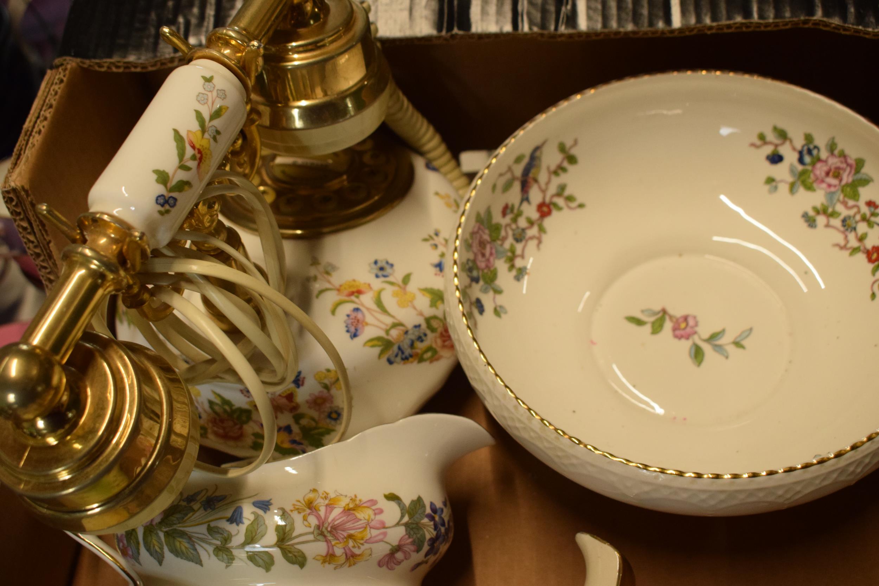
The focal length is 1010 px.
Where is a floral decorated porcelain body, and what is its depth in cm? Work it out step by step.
Location: (360, 325)
Edge pixels: (242, 454), (458, 196)
Apparent size = √((458 − 242)² + (454 − 196)²) = 336 px
True size ≈ 17.4 cm
Distance from the camera = focal length × true size ÷ apparent size = 1010 × 17.4 ÷ 336 = 52.3 cm
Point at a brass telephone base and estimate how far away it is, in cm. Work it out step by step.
Location: (329, 188)
Edge pixels: (224, 214), (410, 167)
Apparent size = √((410 − 224)² + (214 − 167)²) = 192 px
True size ≈ 10.4 cm
Distance from the camera = focal length × true size ÷ apparent size = 1010 × 10.4 ÷ 192 = 54.7 cm
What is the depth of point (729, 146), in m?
0.56
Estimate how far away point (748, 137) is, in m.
0.55
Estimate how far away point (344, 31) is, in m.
0.46
